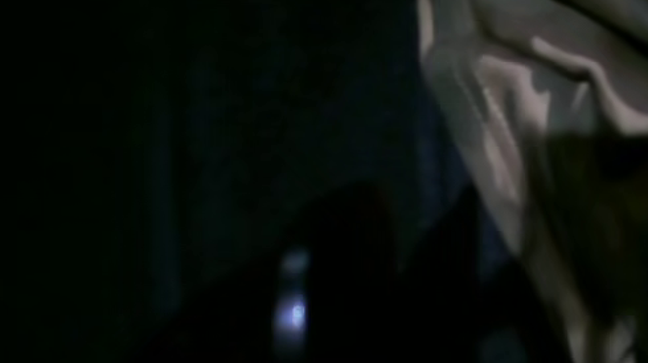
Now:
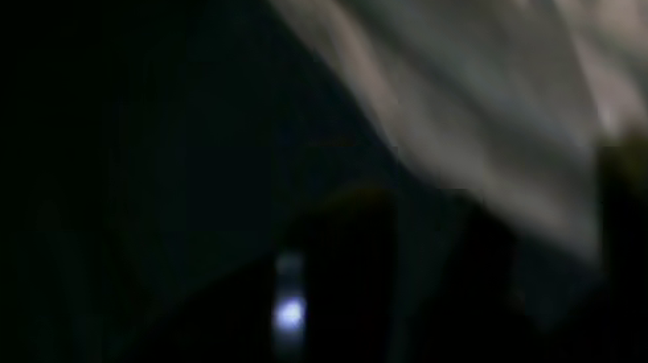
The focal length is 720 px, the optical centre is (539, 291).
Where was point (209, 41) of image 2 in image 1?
[388, 177]
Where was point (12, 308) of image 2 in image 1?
[84, 330]
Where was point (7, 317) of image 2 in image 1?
[74, 337]
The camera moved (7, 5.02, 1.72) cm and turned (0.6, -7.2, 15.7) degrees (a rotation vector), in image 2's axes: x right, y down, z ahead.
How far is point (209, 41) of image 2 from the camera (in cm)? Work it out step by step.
In image 1: (388, 177)
Lens distortion: small
Corrected for the turn = (388, 177) rotated by (-0.6, 7.2, -15.7) degrees = (456, 219)
Parallax in x = 456 - 209 = 247 px
Pixels from centre = 456 - 539 = -83 px
Depth = (focal length × move right - pixels from centre × move ahead) / parallax = (720 × 7 - (-83) × 1.72) / 247 = (5040 - (-142.76)) / 247 = 5182.76 / 247 = 21.0 cm
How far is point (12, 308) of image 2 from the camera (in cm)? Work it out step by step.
In image 1: (84, 330)
Lens distortion: small
Corrected for the turn = (84, 330) rotated by (-0.6, 7.2, -15.7) degrees = (226, 437)
Parallax in x = 226 - 12 = 214 px
Pixels from centre = 226 - 539 = -313 px
Depth = (focal length × move right - pixels from centre × move ahead) / parallax = (720 × 7 - (-313) × 1.72) / 214 = (5040 - (-538.36)) / 214 = 5578.36 / 214 = 26.1 cm
